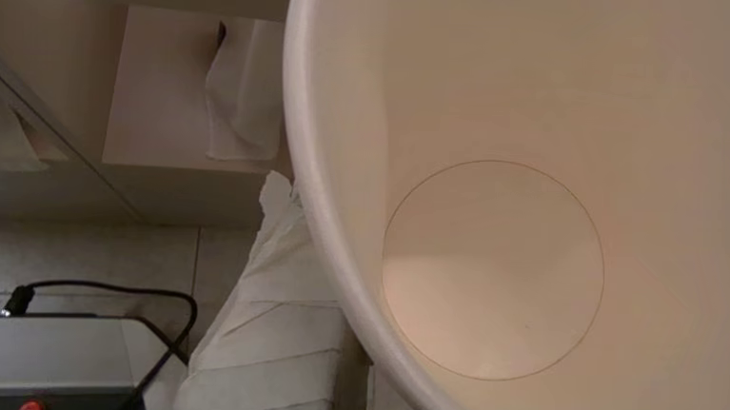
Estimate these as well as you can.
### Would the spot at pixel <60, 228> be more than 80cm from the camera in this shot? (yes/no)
Yes

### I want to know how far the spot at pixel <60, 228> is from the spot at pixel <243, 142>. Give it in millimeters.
527mm

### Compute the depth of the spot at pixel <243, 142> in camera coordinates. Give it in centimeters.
82.2cm

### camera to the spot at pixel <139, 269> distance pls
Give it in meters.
1.175m

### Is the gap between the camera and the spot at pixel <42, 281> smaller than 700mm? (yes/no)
No

